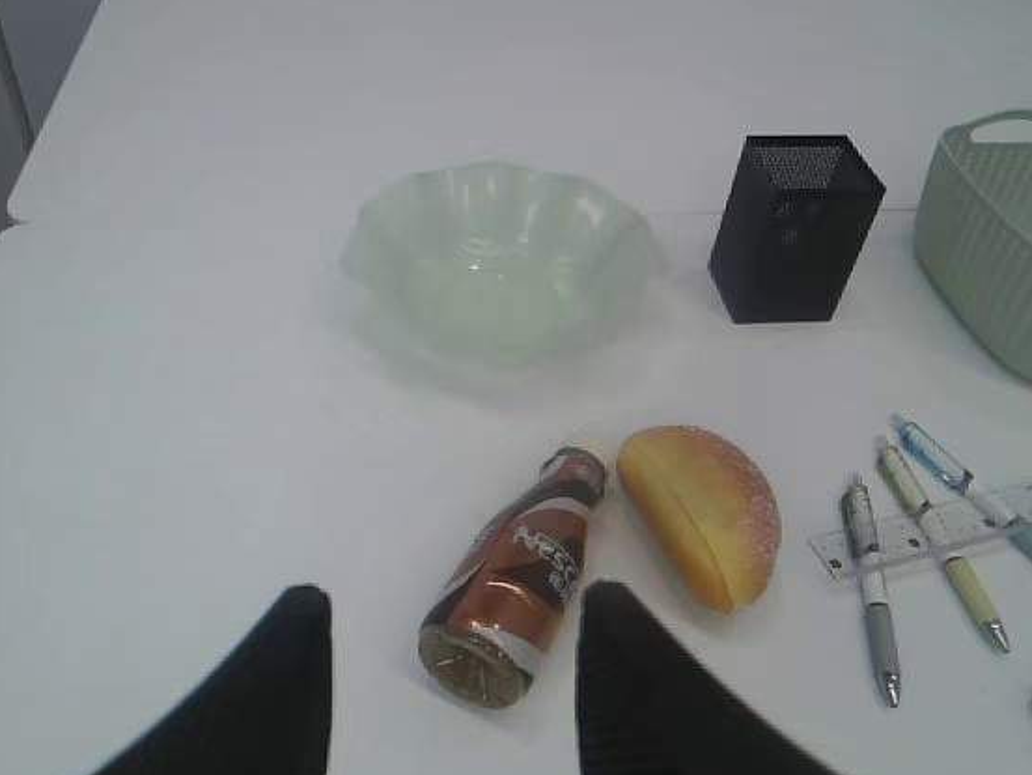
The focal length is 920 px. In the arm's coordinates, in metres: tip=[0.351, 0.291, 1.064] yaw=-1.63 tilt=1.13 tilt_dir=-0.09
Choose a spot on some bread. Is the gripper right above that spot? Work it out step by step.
Bread: at (702, 495)
Where the gripper would land: below the image
Gap right in the image ≈ 0.147 m
Gap up in the image ≈ 0.230 m
Image right, in the arm's axes = (cos(yaw), sin(yaw)) = (cos(-1.63), sin(-1.63)) = (-0.059, -0.998)
Image up, in the arm's axes = (-sin(yaw), cos(yaw)) = (0.998, -0.059)
Move = gap right * image right + gap up * image up = 0.147 * (-0.059, -0.998) + 0.230 * (0.998, -0.059) = (0.221, -0.160) m
New position = tip + move = (0.351, 0.291) + (0.221, -0.160) = (0.572, 0.131) m
Length of the move = sqrt(0.221^2 + (-0.160)^2) = 0.273 m
Lined up (within 0.02 m)? 0.273 >= 0.02, so no
